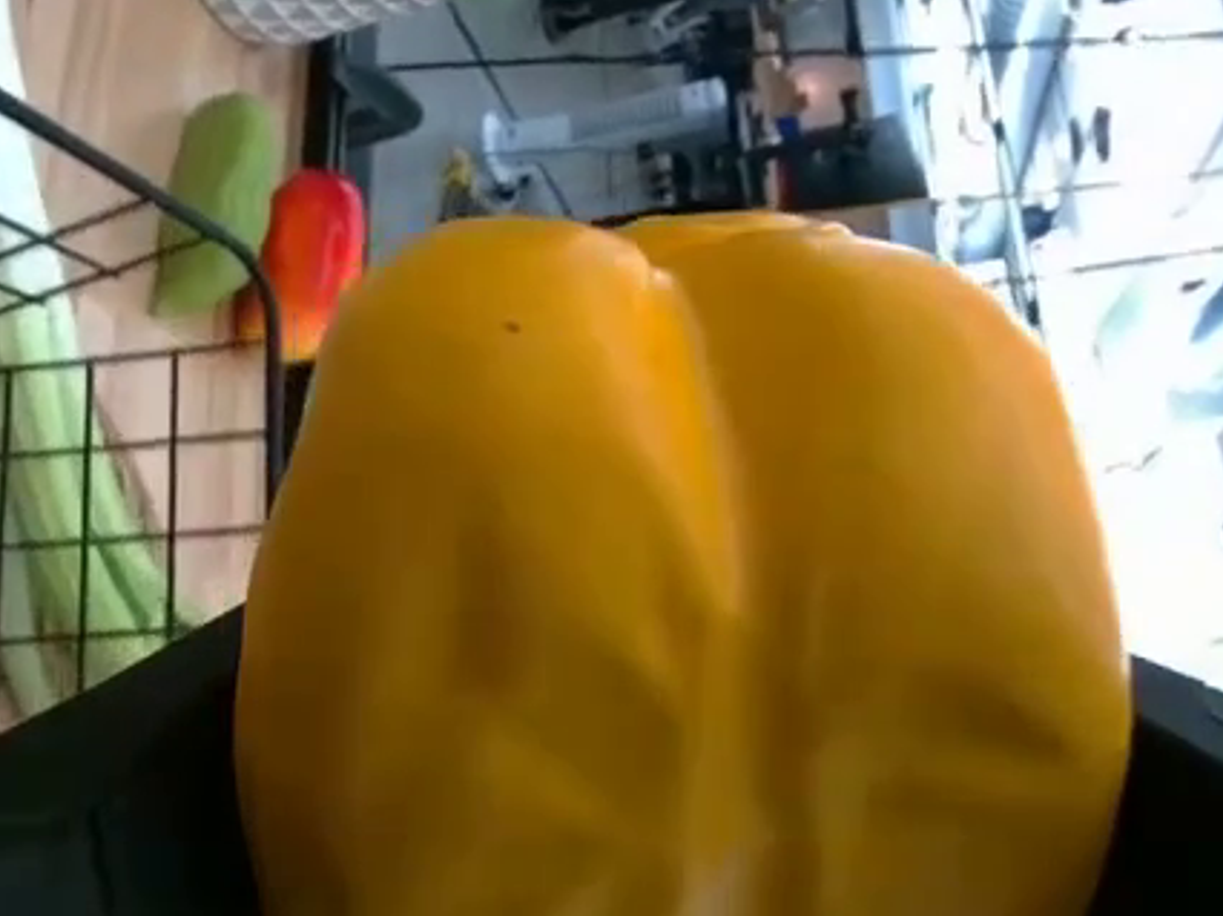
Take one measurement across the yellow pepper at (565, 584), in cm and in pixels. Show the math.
Actual span ≈ 6.3 cm
Edge pixels: (254, 584), (1109, 584)
Apparent span = 1109 - 254 = 855 px
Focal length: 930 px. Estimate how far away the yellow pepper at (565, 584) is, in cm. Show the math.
Depth = focal length * actual span / apparent span = 930 * 6.3 / 855 = 6.9 cm
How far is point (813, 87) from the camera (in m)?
4.08
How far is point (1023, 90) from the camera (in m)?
3.90
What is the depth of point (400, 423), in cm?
6.8
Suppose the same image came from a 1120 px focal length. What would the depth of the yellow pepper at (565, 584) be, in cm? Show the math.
Depth = focal length * actual span / apparent span = 1120 * 6.3 / 855 = 8.3 cm
